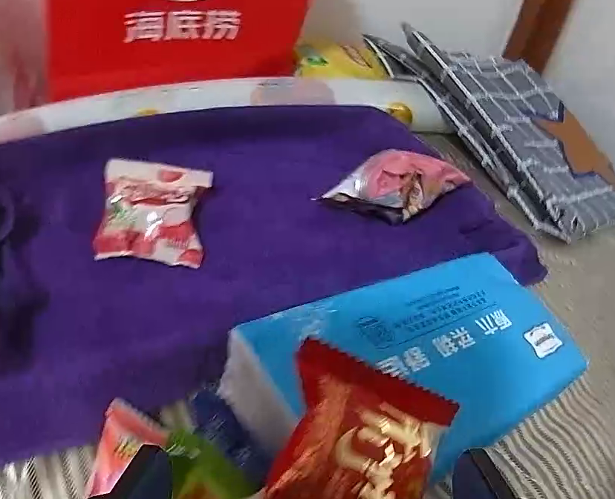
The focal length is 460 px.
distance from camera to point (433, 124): 479 millimeters
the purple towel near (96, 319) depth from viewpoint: 215 millimeters
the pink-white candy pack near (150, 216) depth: 251 millimeters
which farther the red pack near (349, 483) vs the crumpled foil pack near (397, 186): the crumpled foil pack
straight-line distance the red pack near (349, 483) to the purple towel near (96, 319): 164 millimeters
